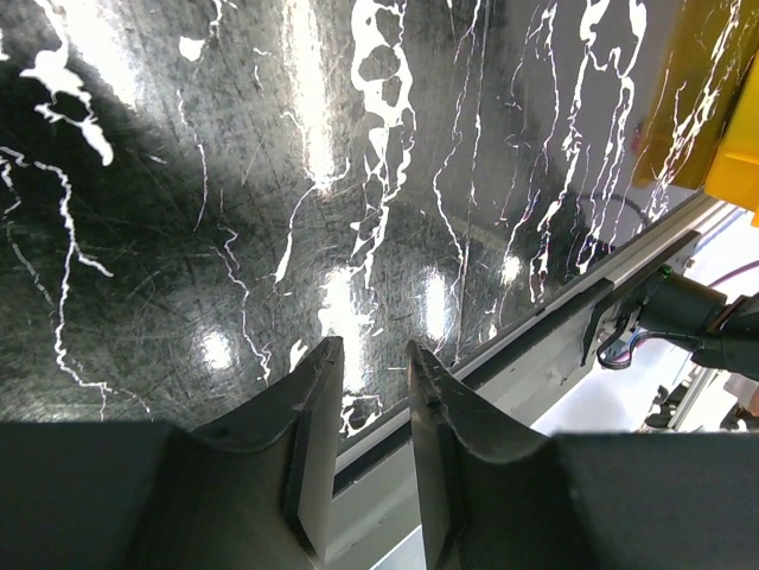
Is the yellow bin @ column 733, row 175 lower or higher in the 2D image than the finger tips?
higher
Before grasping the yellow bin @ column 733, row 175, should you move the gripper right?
yes
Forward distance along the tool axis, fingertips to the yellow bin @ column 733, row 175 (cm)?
27.2 cm
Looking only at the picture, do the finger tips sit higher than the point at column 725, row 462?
yes
